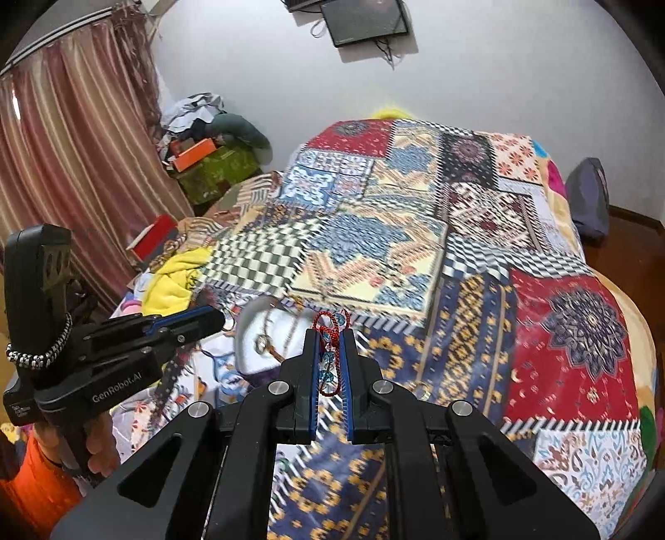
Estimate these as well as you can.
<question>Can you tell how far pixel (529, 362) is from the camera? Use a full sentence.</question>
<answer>Pixel (529, 362) is at a depth of 160 mm.</answer>
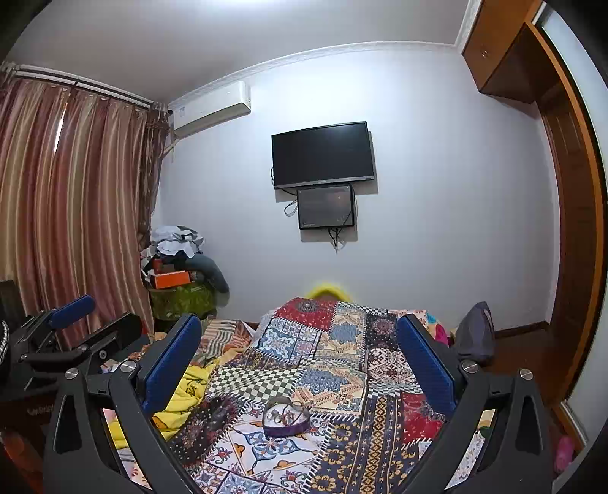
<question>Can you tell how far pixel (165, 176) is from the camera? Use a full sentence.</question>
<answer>Pixel (165, 176) is at a depth of 2135 mm.</answer>
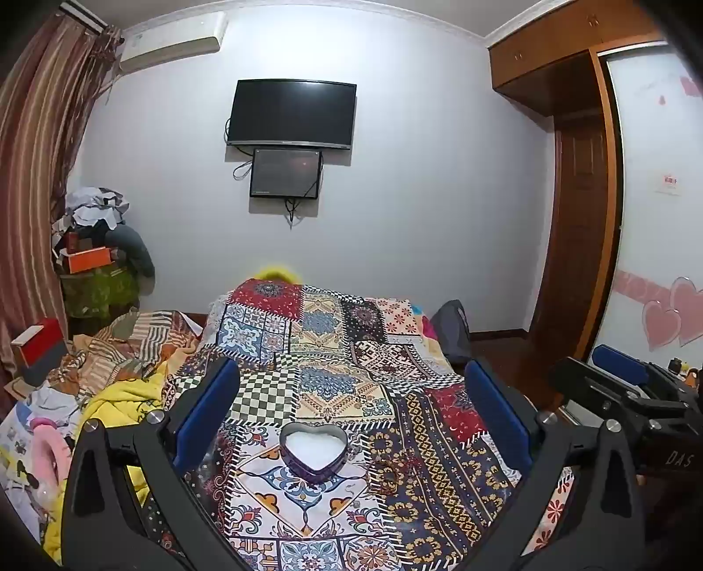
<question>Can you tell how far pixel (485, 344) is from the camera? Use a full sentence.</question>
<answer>Pixel (485, 344) is at a depth of 1977 mm.</answer>
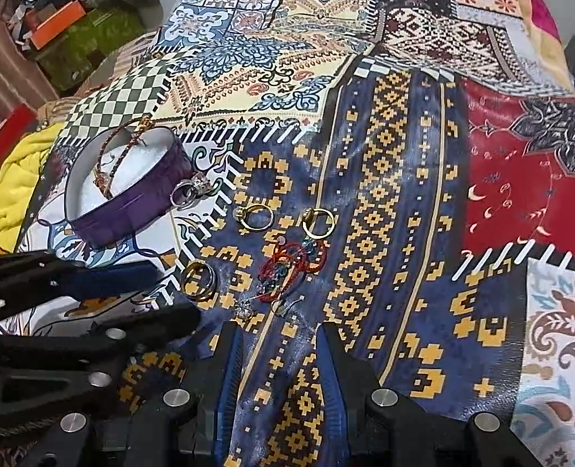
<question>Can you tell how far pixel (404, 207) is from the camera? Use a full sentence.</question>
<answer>Pixel (404, 207) is at a depth of 183 mm.</answer>
